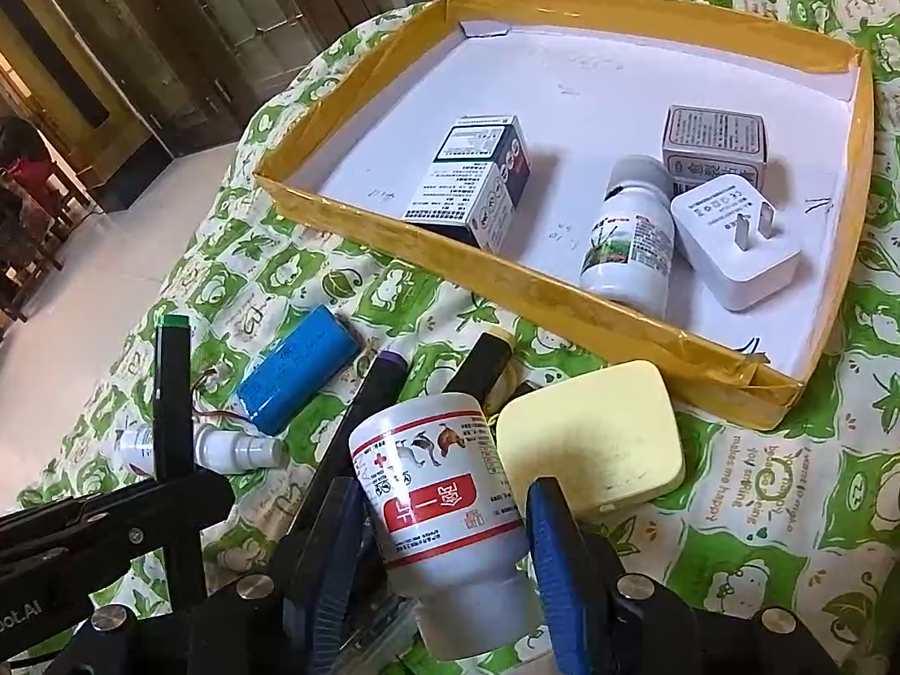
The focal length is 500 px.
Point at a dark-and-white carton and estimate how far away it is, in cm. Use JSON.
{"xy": [476, 180], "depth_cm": 20.8}
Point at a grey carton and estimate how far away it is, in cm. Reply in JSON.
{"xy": [716, 139], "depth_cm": 17.1}
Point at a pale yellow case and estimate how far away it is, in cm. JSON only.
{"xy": [590, 440], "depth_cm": 15.4}
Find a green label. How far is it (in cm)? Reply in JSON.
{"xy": [631, 237], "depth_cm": 16.5}
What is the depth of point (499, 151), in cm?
21.3
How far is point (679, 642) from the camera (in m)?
0.060
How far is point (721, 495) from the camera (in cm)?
13.9
